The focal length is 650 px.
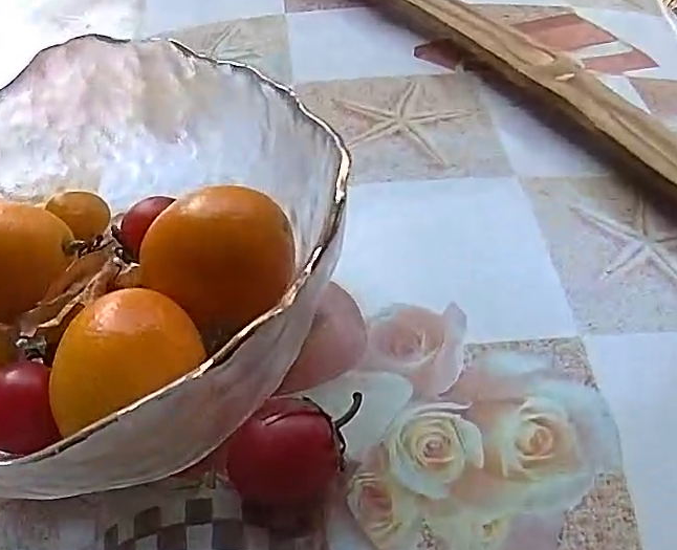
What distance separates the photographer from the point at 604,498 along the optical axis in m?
0.13

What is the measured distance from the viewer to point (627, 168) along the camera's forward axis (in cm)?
20.5

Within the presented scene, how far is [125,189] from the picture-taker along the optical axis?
0.618 ft

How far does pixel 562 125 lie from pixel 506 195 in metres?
0.05

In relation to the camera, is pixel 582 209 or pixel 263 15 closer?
pixel 582 209

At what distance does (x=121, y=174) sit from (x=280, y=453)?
108 millimetres

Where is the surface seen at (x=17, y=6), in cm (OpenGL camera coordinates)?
(-17.2, 16.6, -31.3)

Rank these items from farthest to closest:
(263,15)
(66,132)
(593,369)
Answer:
(263,15), (66,132), (593,369)

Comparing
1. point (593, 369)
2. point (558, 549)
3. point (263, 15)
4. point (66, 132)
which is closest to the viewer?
point (558, 549)

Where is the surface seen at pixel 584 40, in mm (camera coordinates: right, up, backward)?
(105, 110, -259)

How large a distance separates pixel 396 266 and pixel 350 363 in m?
0.03

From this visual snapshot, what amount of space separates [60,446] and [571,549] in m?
0.10

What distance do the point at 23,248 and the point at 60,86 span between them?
2.08 inches

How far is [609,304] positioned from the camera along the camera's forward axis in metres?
0.17

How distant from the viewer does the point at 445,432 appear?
0.468ft

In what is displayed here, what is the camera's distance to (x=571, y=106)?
0.20 metres

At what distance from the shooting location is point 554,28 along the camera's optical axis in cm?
26.5

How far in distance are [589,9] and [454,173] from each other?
0.504 ft

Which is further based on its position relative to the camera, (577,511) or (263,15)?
(263,15)

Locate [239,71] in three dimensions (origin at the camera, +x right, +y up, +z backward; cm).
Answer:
(-2.4, 5.3, -15.7)

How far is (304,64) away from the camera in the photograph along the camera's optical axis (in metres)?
0.25

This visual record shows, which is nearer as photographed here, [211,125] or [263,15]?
[211,125]

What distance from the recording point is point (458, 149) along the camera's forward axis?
0.21 meters
